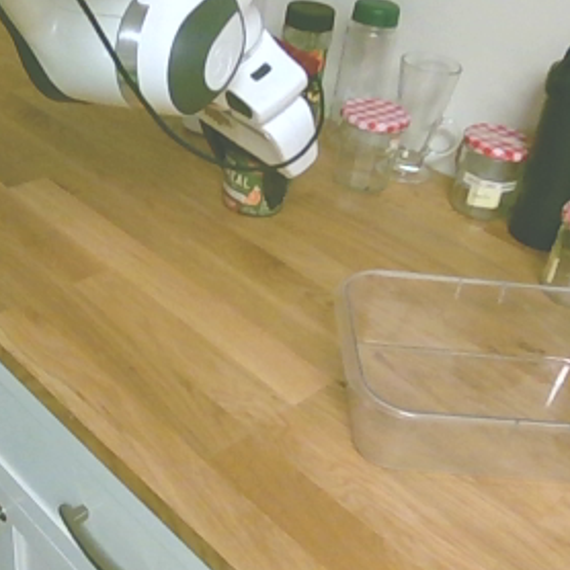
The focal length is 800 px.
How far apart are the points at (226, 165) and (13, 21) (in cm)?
35.0
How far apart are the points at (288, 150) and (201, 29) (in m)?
0.17
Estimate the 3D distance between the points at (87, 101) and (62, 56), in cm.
4.5
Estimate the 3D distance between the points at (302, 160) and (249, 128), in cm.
6.2
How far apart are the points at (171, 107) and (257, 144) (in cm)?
16.9
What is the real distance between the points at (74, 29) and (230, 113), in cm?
20.6
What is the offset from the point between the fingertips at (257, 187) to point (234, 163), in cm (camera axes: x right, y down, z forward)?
-2.6, -2.9, 0.5
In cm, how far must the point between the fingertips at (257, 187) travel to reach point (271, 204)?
4.2
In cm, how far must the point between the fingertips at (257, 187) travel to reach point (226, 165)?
4.3
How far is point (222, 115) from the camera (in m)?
0.81
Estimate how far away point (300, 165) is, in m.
0.77
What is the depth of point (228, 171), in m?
0.93
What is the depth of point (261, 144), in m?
0.79
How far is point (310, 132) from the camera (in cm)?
75.7
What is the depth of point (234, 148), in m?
0.91
